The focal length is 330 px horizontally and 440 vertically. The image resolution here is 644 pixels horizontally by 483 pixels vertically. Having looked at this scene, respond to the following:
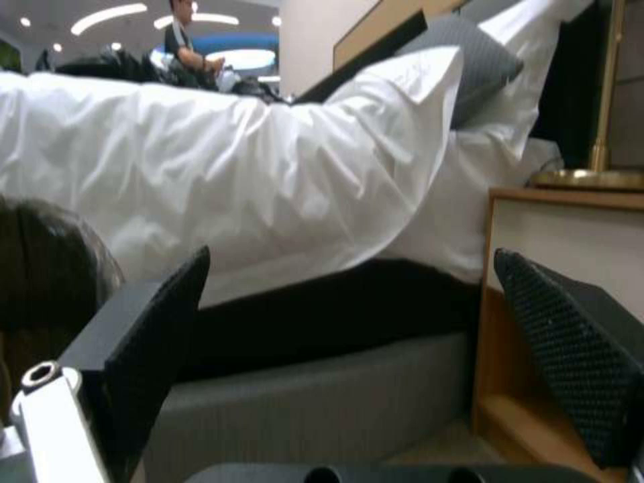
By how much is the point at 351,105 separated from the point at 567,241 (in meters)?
0.38

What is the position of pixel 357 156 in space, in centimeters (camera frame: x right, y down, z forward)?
(5.7, -10.3, 52.5)

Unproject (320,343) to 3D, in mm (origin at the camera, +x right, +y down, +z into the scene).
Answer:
(-4, 142, 611)

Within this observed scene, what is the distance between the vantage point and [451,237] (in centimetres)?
63.0

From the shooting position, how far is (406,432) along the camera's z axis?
0.70 metres

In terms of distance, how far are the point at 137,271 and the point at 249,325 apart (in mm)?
187

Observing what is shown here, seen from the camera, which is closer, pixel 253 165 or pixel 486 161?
pixel 253 165

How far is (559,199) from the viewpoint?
513 mm

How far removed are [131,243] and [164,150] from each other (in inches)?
4.32

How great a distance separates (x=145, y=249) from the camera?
0.47 metres

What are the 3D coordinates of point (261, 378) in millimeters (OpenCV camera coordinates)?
(-108, 181, 582)

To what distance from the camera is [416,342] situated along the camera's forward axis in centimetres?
69.7

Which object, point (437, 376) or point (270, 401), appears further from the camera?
point (437, 376)

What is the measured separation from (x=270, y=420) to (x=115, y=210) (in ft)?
1.15

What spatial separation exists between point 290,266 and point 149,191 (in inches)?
8.61

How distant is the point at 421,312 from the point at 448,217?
16.3 centimetres

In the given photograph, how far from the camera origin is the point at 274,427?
1.877 feet

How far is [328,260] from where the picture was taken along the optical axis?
53.4 cm

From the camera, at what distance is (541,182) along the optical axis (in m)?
0.60

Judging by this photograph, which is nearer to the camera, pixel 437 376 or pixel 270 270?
pixel 270 270

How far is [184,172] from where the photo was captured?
46.9 centimetres
